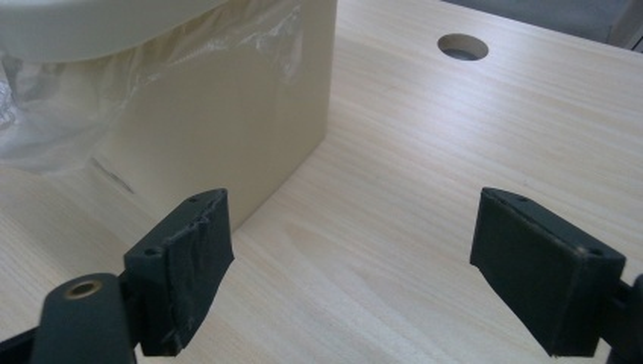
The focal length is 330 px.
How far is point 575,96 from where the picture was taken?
28.2 centimetres

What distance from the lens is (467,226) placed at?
0.21m

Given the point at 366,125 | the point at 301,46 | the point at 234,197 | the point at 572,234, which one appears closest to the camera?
the point at 572,234

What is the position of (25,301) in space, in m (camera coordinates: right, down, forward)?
(-0.164, 0.065, 0.182)

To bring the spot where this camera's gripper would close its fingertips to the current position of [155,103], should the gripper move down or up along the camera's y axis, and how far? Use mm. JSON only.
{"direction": "up", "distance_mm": 35}

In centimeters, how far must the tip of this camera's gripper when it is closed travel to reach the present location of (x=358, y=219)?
10.1

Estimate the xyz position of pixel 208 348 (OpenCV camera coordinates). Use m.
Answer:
(-0.057, 0.084, 0.168)

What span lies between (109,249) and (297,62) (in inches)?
6.23

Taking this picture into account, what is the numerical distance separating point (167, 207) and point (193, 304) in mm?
105

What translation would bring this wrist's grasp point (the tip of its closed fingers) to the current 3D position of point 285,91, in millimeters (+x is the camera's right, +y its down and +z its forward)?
(-27, -55, 58)

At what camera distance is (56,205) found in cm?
21.8

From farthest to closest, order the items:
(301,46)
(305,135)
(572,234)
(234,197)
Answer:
(305,135) → (234,197) → (301,46) → (572,234)

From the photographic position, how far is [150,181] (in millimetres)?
147

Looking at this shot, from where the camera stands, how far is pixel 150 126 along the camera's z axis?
0.383ft

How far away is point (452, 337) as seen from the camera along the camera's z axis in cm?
17.0

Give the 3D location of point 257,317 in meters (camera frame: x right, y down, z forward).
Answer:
(-0.034, 0.072, 0.176)

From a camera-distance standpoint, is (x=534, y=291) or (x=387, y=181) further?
(x=387, y=181)

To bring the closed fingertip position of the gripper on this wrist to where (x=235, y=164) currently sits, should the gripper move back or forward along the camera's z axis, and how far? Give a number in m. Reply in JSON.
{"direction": "forward", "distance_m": 0.056}

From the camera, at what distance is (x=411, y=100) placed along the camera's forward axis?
0.916ft

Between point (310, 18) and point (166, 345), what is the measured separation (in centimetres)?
14.7

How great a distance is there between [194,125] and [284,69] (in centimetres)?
5.3

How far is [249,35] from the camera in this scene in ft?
0.41

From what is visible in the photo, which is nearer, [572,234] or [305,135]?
[572,234]

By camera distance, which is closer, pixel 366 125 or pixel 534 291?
pixel 534 291

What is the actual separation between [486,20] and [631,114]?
6.72 inches

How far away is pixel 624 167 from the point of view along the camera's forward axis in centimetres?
23.5

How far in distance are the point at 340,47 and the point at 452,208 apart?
201 mm
